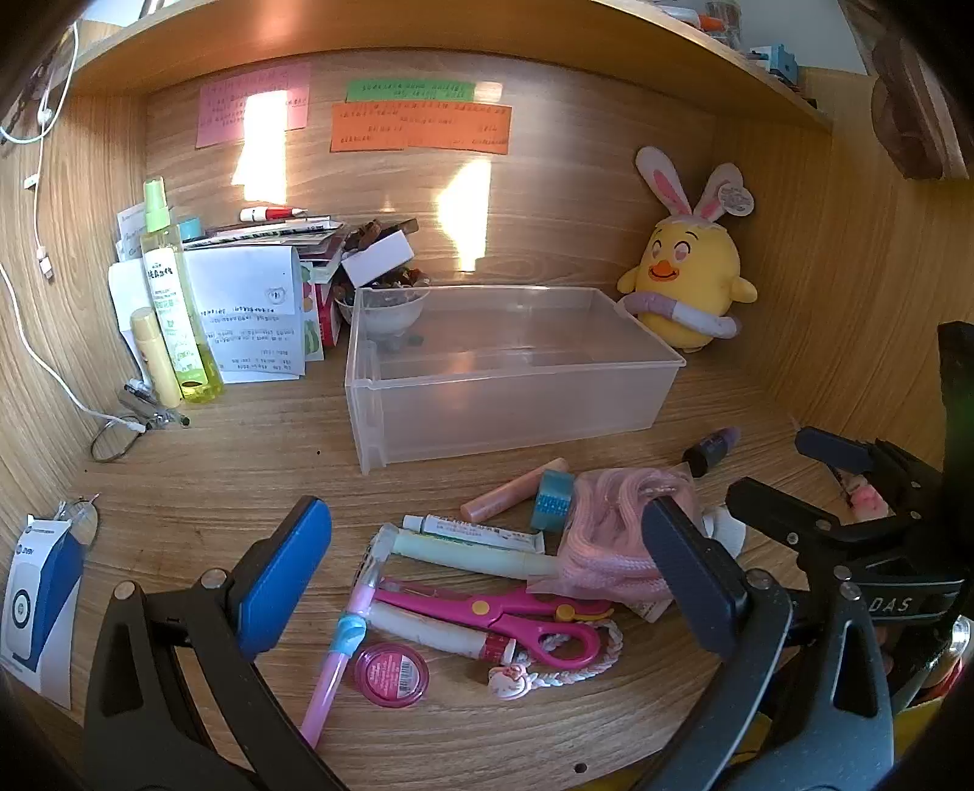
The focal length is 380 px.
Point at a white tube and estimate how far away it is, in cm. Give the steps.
Location: (475, 530)
Edge pixels: (403, 520), (544, 545)
Apparent size = sqrt((544 - 403)^2 + (545 - 520)^2) = 143 px
Actual size: about 8.4 cm
Depth = focal length * actual size / apparent size = 380 * 8.4 / 143 = 22.3 cm
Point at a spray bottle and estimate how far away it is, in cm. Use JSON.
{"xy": [174, 305], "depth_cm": 22.4}
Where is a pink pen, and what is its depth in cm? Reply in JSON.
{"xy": [341, 658], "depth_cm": 13.3}
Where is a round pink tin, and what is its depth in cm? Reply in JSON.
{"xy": [393, 674], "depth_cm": 13.6}
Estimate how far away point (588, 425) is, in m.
0.290
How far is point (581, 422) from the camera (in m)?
0.285
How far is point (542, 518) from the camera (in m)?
0.210
